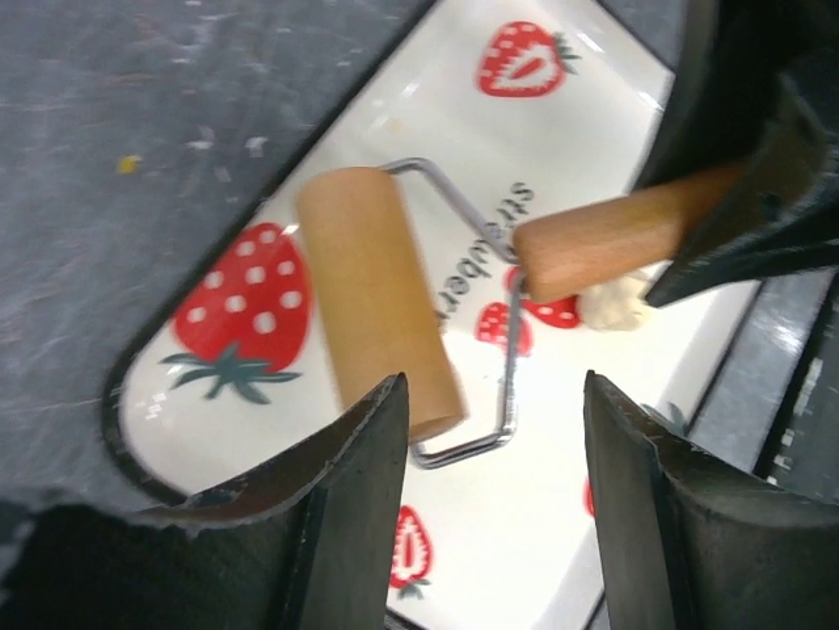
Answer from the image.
**Question:** What distance lies between the wooden handle near x=354, y=226 and the tips of the gripper? Round it.
**Answer:** Approximately 8 centimetres.

**Question:** Would the dough remain out ahead of the end effector after it moves 28 centimetres forward?
**Answer:** No.

**Question:** How far is the dough laterally from where the fingertips are? Round it.
**Answer:** 6 centimetres right.

